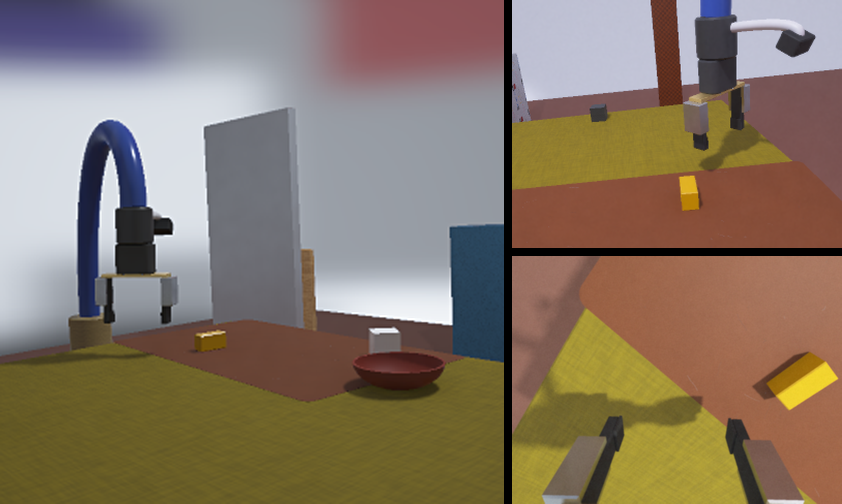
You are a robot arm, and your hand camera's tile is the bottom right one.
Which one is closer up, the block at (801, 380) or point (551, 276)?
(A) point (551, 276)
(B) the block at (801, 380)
B
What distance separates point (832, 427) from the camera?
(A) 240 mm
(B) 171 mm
A
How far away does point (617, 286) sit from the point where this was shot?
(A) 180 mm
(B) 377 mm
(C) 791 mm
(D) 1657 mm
A
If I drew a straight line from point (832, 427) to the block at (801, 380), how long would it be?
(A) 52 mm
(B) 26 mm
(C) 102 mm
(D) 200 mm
C
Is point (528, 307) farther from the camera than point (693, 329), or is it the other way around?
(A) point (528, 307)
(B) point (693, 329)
A
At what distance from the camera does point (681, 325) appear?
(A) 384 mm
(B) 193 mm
B
